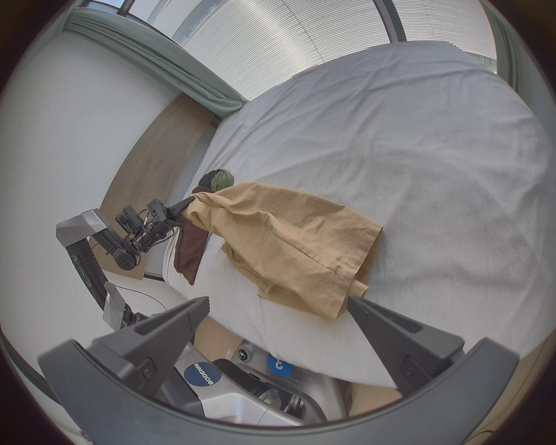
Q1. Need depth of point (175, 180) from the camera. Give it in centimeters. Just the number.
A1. 92.8

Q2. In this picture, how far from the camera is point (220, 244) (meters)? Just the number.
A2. 0.496

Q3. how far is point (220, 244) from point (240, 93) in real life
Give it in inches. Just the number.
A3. 51.3

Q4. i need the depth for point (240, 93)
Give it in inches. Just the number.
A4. 40.4

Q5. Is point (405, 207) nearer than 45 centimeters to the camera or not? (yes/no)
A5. Yes.

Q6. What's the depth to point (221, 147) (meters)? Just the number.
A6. 0.830

